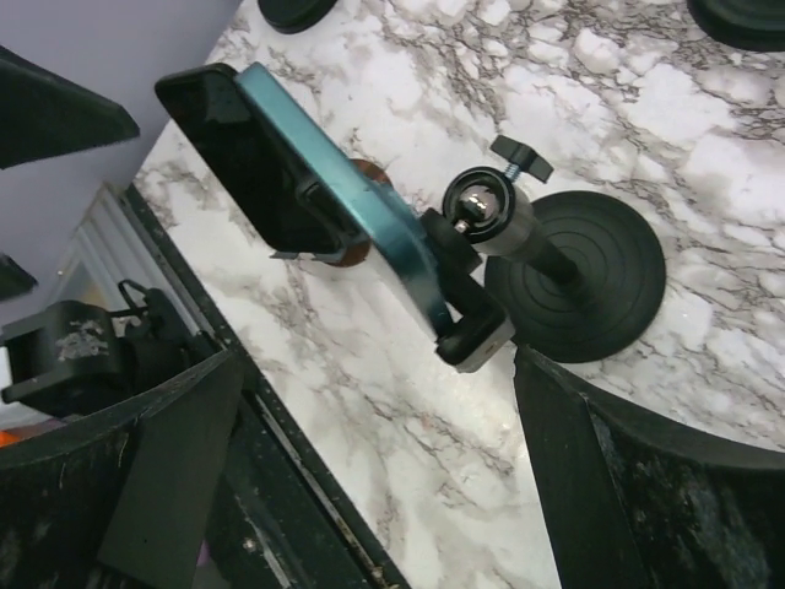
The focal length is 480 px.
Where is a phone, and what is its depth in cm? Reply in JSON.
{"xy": [296, 215], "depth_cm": 34.6}
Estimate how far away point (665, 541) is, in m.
0.065
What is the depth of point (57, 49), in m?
0.494
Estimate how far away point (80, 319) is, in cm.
38.4
